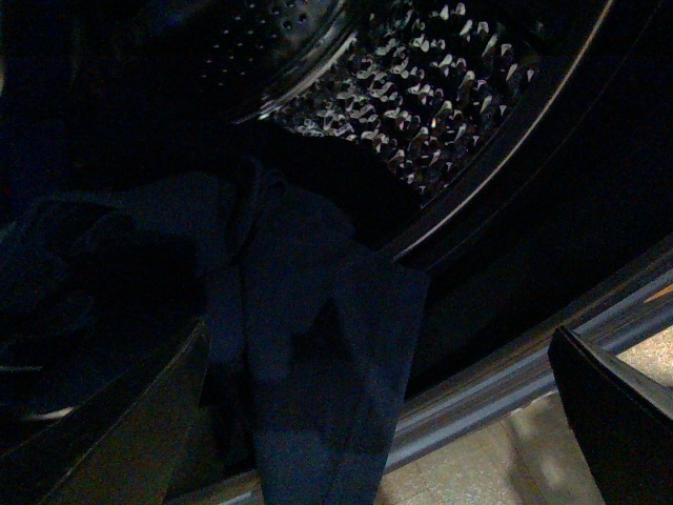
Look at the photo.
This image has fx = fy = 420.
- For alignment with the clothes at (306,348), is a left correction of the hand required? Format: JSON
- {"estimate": true}
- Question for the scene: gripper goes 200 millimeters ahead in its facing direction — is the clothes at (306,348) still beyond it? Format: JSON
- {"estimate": false}
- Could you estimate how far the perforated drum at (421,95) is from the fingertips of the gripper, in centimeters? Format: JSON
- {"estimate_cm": 38.1}
